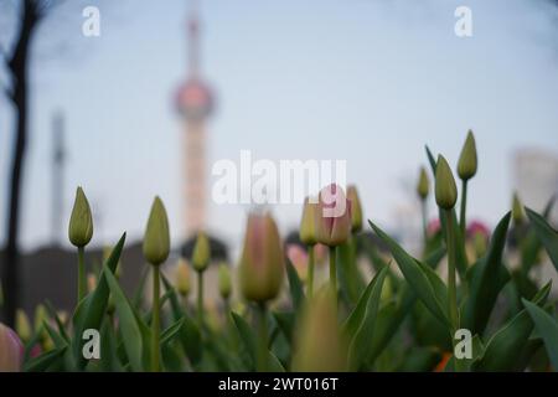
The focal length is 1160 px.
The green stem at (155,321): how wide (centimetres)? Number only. 0.7
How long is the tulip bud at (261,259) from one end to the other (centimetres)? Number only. 6.0
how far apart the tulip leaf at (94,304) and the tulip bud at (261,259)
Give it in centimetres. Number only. 27.8
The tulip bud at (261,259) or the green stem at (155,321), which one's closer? tulip bud
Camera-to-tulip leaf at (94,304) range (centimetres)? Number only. 103.0
